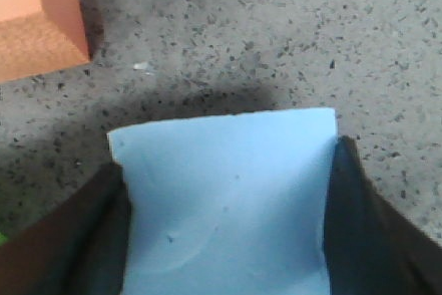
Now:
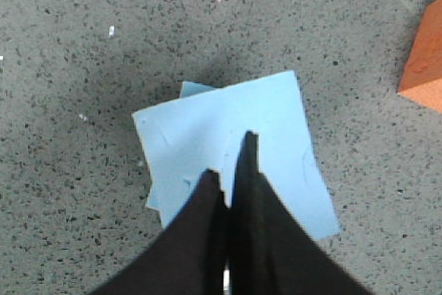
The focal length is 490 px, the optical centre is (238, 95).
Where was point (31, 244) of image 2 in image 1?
out of view
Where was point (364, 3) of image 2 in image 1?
out of view
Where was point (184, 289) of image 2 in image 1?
on the gripper
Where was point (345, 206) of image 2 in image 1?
out of view
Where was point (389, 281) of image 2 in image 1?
out of view
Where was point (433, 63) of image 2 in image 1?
out of view
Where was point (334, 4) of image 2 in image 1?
out of view
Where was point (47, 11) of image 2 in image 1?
out of view
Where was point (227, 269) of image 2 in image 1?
on the gripper
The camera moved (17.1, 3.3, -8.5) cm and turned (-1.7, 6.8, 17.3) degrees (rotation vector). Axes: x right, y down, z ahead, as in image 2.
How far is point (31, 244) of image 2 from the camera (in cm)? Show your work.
In image 1: out of view, so can't triangulate
Depth by eye ≈ 26.4 cm
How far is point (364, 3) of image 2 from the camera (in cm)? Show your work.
In image 1: out of view, so can't triangulate
Depth by eye ≈ 31.4 cm
